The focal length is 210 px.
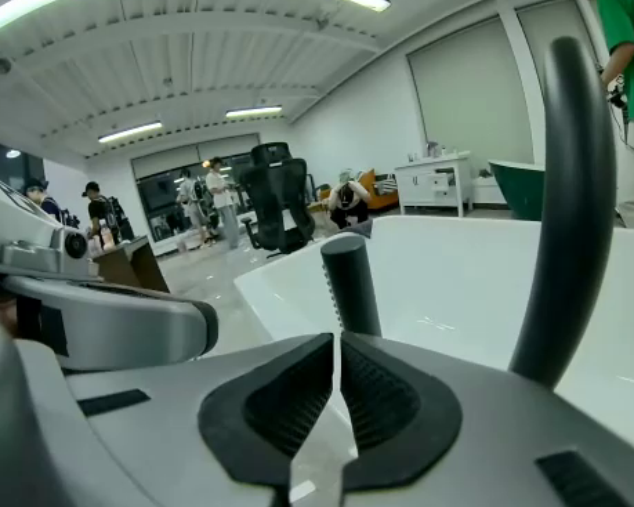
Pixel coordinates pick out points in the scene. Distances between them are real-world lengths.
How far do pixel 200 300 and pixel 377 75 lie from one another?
427.4 cm

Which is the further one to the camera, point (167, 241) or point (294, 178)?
point (167, 241)

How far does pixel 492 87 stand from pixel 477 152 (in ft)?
2.982

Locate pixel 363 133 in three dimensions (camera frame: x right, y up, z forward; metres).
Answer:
(0.894, 2.337, 3.598)

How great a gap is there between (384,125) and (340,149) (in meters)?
1.338

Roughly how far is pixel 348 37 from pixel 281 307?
3511mm

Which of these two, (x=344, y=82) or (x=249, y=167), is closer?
(x=249, y=167)

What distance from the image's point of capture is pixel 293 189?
5.205 ft

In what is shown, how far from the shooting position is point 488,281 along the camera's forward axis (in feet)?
1.878

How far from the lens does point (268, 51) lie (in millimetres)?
2279

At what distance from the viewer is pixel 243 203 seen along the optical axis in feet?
17.054

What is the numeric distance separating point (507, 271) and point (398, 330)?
1.608 feet

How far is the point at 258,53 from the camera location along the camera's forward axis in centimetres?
226.8

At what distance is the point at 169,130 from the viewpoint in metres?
3.906

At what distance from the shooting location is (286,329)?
38.6 centimetres

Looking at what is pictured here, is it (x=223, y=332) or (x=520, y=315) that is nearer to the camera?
(x=520, y=315)

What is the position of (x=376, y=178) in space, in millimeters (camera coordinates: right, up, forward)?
(1140, 1434, 3753)

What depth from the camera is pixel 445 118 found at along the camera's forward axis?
2333 mm

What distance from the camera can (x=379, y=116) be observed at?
10.396 feet

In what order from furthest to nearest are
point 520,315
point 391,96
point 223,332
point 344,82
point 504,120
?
point 344,82 → point 391,96 → point 504,120 → point 223,332 → point 520,315

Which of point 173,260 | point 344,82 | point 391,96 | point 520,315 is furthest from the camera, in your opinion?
point 173,260

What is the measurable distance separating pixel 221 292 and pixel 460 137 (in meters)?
3.642

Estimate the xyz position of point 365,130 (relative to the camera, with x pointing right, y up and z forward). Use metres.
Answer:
(0.911, 2.365, 3.538)
